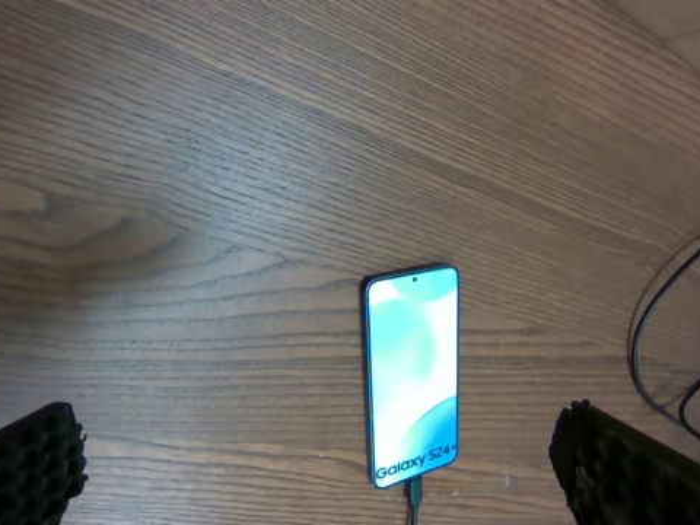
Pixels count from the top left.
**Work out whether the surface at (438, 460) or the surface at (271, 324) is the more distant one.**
The surface at (438, 460)

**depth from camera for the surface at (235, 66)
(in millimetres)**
Approximately 251mm

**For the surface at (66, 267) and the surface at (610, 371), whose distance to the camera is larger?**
The surface at (610, 371)

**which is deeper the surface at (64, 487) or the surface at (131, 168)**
The surface at (131, 168)

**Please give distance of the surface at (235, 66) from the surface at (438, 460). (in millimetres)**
Approximately 307mm

